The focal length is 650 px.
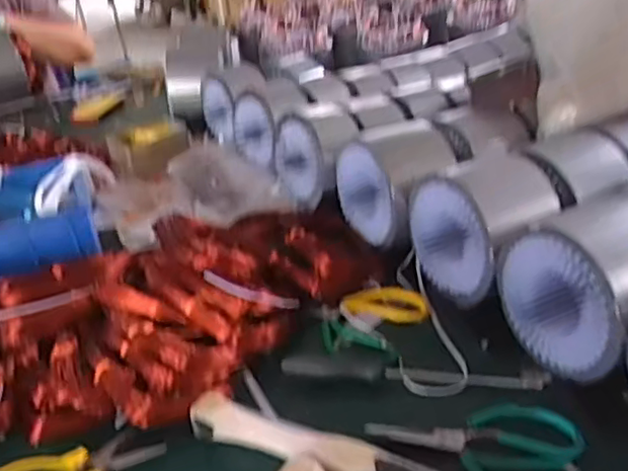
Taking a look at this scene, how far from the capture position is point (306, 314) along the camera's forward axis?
0.756 m

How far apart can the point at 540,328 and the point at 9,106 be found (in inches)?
49.84

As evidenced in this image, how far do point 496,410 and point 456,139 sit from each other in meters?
0.422

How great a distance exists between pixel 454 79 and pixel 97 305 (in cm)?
67.5

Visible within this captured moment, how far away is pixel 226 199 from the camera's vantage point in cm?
104.8

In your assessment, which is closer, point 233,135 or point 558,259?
point 558,259

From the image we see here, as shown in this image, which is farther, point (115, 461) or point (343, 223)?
point (343, 223)

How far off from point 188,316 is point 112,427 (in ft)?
0.456

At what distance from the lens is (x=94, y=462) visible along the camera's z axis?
59.3 cm

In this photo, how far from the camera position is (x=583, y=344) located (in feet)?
1.962

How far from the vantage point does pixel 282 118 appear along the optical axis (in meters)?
1.015

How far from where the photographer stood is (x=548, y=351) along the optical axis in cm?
64.4

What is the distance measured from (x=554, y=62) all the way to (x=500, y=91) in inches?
4.05

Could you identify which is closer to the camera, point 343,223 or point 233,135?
point 343,223

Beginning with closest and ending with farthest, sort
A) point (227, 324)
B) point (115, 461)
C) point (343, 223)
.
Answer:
point (115, 461) < point (227, 324) < point (343, 223)

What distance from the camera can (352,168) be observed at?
2.889ft

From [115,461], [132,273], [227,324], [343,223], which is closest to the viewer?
[115,461]

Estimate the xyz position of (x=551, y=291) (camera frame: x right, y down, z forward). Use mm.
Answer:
(229, 54, 617)

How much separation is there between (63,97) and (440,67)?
1059 millimetres

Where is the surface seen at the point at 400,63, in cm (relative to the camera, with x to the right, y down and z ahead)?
(16.9, -33.6, 126.7)

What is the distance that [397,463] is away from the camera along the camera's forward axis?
52.6cm

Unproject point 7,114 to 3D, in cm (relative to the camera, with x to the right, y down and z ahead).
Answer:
(-67.4, -26.5, 146.1)

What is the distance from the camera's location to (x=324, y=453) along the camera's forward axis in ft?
1.768
